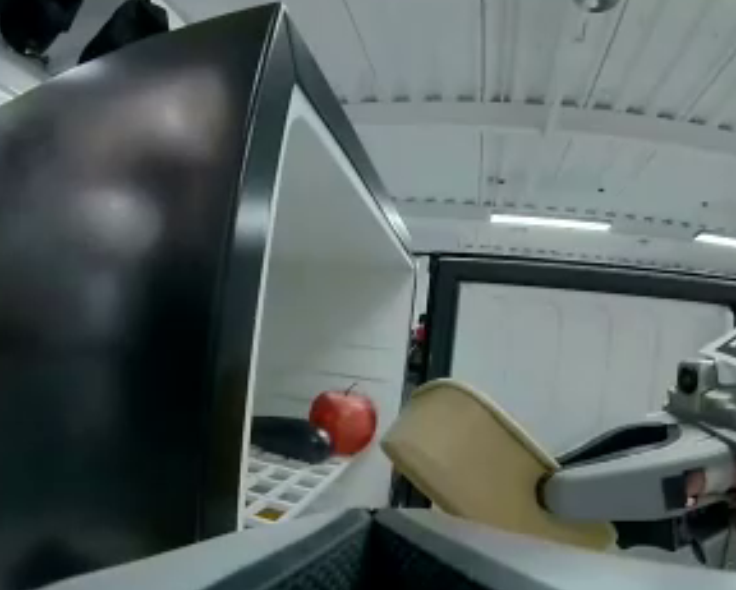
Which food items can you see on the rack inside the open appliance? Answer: An apple and an eggplant
Could you check if the spot at pixel (635, 136) is closer to the camera than 4.4 m? True or false? Answer: true
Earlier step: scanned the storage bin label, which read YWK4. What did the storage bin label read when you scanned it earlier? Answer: YWK4
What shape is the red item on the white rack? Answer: It is roughly round, with a thin stem on top.
Tell me which of the spot at pixel (451, 192) and the spot at pixel (405, 113) is more distant from the lens. Answer: the spot at pixel (451, 192)
Looking at this photo, what's the depth of the spot at pixel (251, 241)? Answer: ~0.13 m
Depth of the container at (463, 448) from the viewer? Answer: ~0.20 m
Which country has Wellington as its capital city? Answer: New Zealand
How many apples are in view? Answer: One
